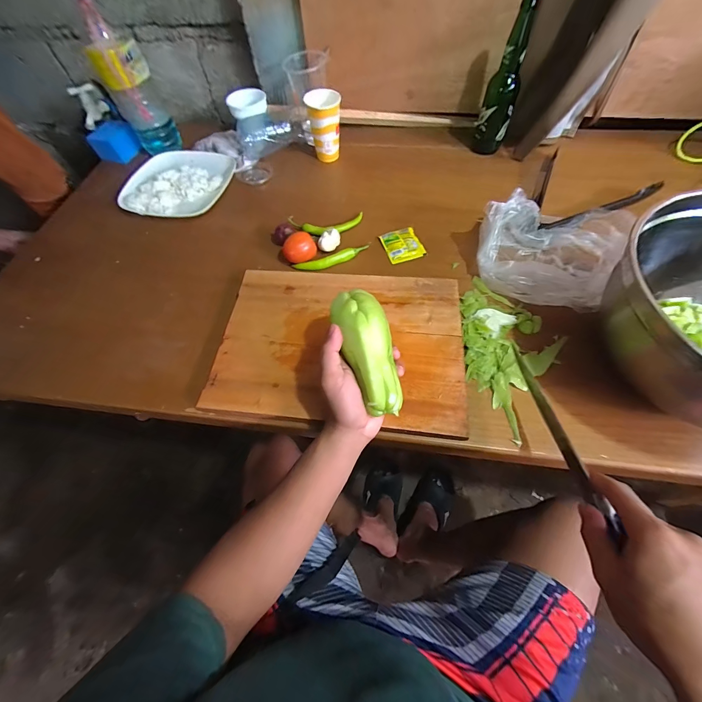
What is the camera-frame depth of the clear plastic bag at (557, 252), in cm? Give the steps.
Edges: (479, 228), (621, 257)
Real size across the line of sight ≈ 23.6 cm
Size in the image = √((621 − 479)² + (257 − 228)²) = 145 px
Focal length ≈ 310 px
Depth = focal length × real size ÷ size in the image = 310 × 23.6 ÷ 145 = 50.5 cm
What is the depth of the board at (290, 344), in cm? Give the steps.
Edges: (215, 355), (466, 383)
Real size across the line of sight ≈ 37.6 cm
Size in the image = √((466 − 215)² + (383 − 355)²) = 253 px
Depth = focal length × real size ÷ size in the image = 310 × 37.6 ÷ 253 = 46.1 cm
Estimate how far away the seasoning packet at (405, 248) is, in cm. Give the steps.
Edges: (385, 252), (419, 239)
Real size across the line of sight ≈ 6.7 cm
Size in the image = √((419 − 385)² + (252 − 239)²) = 36 px
Depth = focal length × real size ÷ size in the image = 310 × 6.7 ÷ 36 = 57.7 cm
